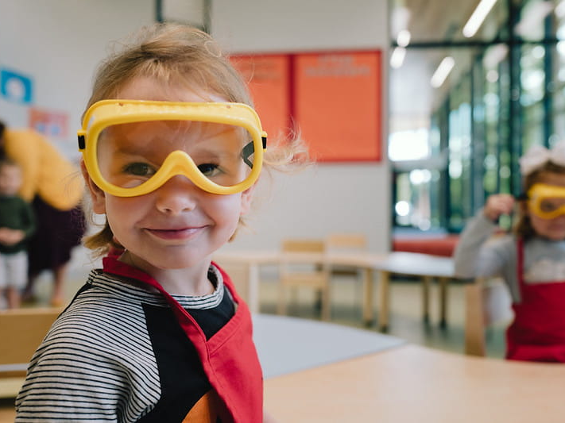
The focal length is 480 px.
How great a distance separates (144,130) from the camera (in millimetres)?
661

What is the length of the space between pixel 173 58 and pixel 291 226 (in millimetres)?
6143

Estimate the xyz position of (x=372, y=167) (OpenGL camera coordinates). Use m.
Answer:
(1.26, 0.63, -6.67)

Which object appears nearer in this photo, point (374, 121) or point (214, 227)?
point (214, 227)

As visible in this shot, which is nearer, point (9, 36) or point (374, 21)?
point (9, 36)

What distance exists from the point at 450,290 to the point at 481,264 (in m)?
4.81

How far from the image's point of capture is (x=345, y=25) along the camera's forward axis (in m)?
6.66

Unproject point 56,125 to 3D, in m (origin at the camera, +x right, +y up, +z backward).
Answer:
(-2.94, 1.12, -6.26)

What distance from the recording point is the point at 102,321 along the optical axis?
0.62 metres

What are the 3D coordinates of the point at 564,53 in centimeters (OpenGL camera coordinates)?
(376, 211, -627)

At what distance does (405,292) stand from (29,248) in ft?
14.8

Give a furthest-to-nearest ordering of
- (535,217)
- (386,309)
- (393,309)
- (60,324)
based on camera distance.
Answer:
(393,309)
(386,309)
(535,217)
(60,324)

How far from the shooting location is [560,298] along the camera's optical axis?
181 centimetres

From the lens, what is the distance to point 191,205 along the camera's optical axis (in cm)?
67

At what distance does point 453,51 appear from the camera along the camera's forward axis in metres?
7.12

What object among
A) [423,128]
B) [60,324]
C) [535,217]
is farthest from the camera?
[423,128]

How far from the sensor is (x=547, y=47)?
6.36 m

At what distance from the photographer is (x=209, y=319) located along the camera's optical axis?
774 mm

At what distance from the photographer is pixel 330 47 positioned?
6.67 m

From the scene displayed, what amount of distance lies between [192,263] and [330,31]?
6584 millimetres

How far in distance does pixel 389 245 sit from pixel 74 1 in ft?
17.7

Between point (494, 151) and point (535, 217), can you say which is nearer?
point (535, 217)

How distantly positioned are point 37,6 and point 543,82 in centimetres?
666
